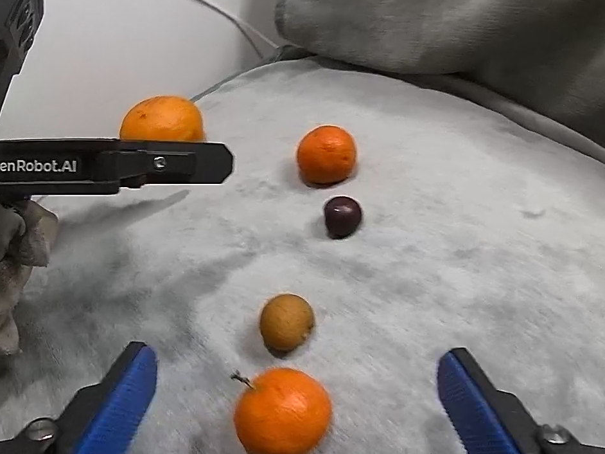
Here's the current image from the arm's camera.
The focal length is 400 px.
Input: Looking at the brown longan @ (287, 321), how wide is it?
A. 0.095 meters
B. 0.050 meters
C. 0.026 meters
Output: C. 0.026 meters
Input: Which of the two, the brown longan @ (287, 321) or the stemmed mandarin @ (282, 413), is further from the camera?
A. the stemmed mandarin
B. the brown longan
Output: B. the brown longan
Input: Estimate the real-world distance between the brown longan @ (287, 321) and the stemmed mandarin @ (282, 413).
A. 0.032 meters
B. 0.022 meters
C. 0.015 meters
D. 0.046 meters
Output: D. 0.046 meters
